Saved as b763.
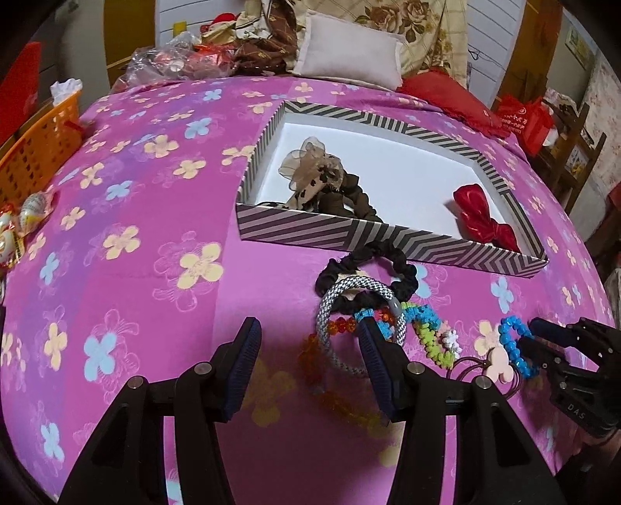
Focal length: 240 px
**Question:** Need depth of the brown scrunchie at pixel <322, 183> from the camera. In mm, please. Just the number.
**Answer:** 141

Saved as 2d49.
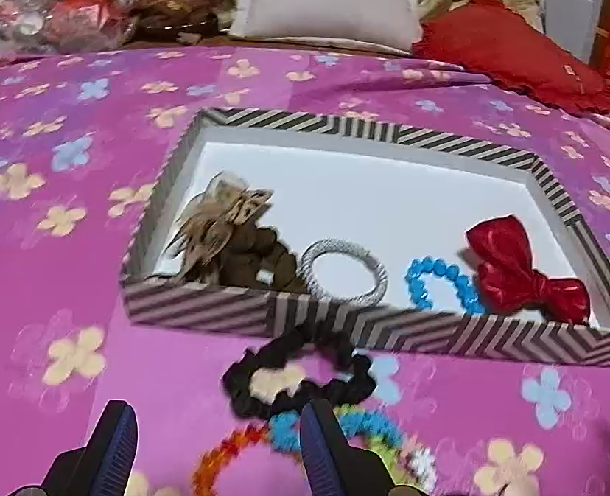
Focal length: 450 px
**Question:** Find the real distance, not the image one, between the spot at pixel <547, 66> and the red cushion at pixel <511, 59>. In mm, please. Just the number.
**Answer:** 68

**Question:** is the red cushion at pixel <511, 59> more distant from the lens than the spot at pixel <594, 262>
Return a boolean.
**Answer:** true

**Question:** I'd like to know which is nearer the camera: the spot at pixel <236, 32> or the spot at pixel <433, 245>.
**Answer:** spot at pixel <433, 245>

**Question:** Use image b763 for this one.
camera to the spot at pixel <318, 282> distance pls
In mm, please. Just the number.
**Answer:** 153

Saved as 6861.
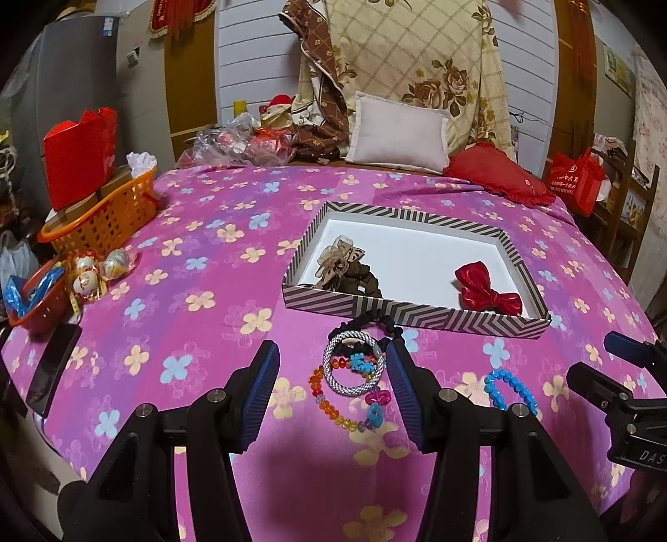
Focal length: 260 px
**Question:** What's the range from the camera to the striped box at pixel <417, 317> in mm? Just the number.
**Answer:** 255

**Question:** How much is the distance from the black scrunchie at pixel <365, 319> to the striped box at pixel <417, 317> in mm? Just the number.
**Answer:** 54

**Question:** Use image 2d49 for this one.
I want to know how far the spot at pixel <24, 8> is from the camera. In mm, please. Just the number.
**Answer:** 733

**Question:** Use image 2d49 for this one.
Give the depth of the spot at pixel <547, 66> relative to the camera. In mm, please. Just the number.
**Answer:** 695

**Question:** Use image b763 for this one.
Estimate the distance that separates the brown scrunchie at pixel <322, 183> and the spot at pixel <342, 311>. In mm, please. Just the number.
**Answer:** 81

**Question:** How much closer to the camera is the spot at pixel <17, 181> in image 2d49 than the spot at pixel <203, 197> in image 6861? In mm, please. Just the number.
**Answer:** 231

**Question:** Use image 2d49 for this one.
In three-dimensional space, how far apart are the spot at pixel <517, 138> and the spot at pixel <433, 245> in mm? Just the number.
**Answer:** 303

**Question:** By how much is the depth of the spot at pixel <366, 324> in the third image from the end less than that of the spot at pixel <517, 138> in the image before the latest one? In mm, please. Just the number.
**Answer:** 416

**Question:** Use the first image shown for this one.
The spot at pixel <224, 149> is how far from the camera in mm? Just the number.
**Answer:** 249

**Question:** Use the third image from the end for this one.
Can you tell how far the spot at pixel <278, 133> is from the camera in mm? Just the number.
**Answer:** 260

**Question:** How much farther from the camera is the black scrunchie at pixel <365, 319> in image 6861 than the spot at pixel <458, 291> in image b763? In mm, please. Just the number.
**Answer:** 83

